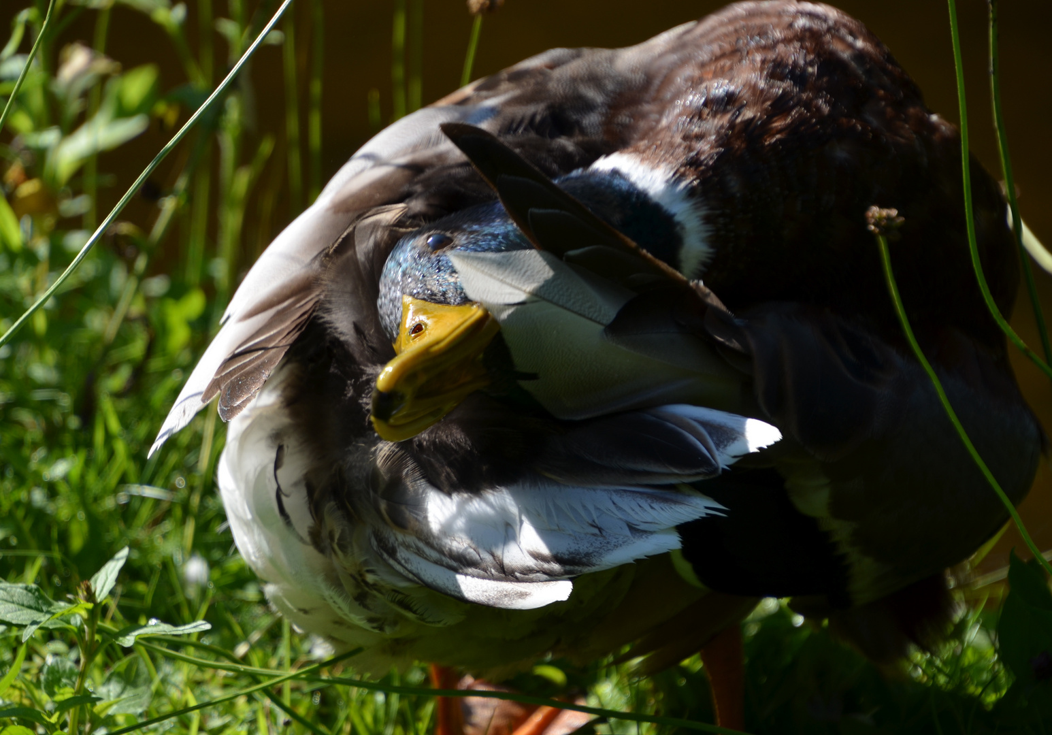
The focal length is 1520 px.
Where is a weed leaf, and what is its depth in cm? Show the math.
Pixel: (158, 630)
Edge pixels: (113, 636), (210, 623)
Size in pixels = √((210 − 113)² + (636 − 623)²) = 98 px
Real size ≈ 2.4 cm
Distance = focal length × real size / size in pixels = 1520 × 2.4 / 98 = 37.2 cm
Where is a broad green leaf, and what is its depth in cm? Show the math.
Pixel: (94, 142)
Edge pixels: (50, 167), (145, 115)
Size in pixels = √((145 − 50)² + (167 − 115)²) = 108 px
Real size ≈ 4.2 cm
Distance = focal length × real size / size in pixels = 1520 × 4.2 / 108 = 59.1 cm
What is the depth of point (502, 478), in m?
0.385
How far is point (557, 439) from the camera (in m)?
0.382
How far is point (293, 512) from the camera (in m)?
0.409
